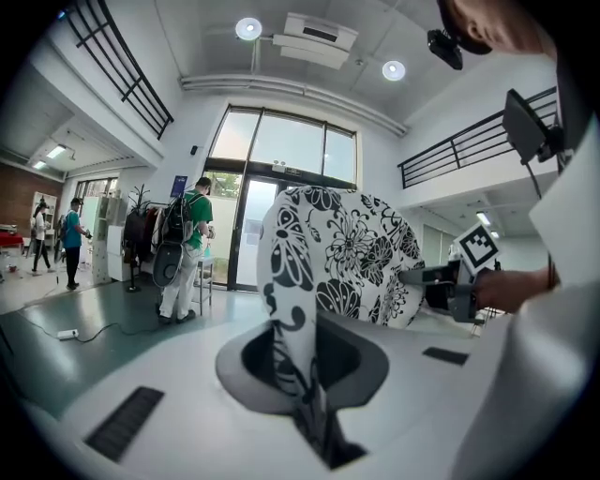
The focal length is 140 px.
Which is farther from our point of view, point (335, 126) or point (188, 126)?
point (335, 126)

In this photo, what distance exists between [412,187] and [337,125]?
2296 mm

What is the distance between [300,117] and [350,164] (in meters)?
1.568

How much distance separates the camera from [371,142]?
275.0 cm

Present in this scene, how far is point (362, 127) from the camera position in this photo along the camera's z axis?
271.3 cm

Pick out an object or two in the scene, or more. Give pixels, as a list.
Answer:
- fabric (292,328)

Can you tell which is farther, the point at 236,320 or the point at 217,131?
the point at 217,131

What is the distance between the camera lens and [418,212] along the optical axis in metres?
3.025

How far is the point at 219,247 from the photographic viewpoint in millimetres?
2317

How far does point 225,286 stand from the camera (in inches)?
91.11

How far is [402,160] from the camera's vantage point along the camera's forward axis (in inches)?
110.71

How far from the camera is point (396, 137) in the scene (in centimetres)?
291.2

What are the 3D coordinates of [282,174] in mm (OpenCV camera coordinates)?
(-315, -1243, 2554)

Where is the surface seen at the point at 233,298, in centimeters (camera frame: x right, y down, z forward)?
(-103.3, 93.7, 203.0)

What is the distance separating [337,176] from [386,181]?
1173 mm

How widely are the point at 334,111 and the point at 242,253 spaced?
374.0 centimetres

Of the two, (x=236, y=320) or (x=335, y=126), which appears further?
(x=335, y=126)

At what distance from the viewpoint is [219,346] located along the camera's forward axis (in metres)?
0.998
